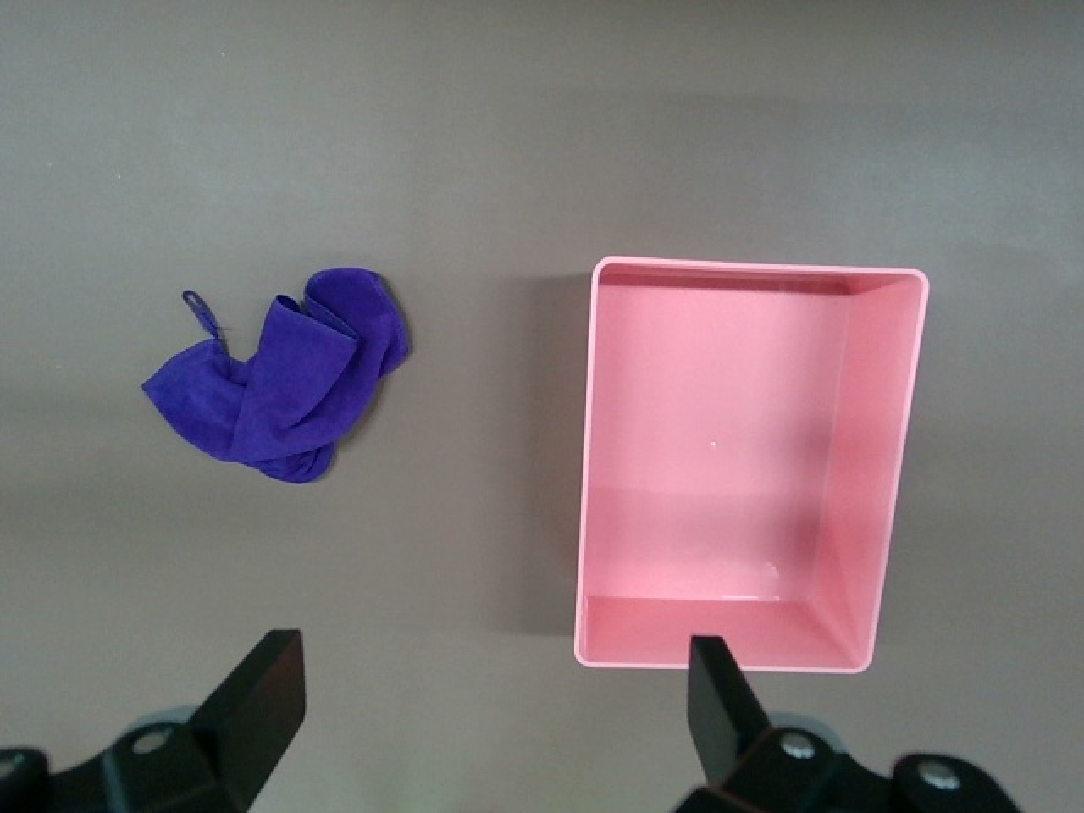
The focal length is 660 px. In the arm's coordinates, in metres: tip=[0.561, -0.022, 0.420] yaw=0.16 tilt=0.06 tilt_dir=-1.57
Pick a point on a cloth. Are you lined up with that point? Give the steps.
Cloth: pixel (273, 414)
Where the gripper would land: (533, 393)
Error right in the image ≈ -0.216 m
Error up in the image ≈ -0.010 m
Image right, in the arm's axes = (cos(yaw), sin(yaw)) = (cos(0.16), sin(0.16)) = (0.987, 0.159)
Image up, in the arm's axes = (-sin(yaw), cos(yaw)) = (-0.159, 0.987)
Move = error right × image right + error up × image up = -0.216 × (0.987, 0.159) + (-0.010) × (-0.159, 0.987) = (-0.212, -0.044) m
Goal = tip + move = (0.561, -0.022) + (-0.212, -0.044) = (0.349, -0.066) m
Length of the move = √((-0.212)² + (-0.044)²) = 0.217 m
Lined up (within 0.02 m)? 0.217 ≥ 0.02, so no
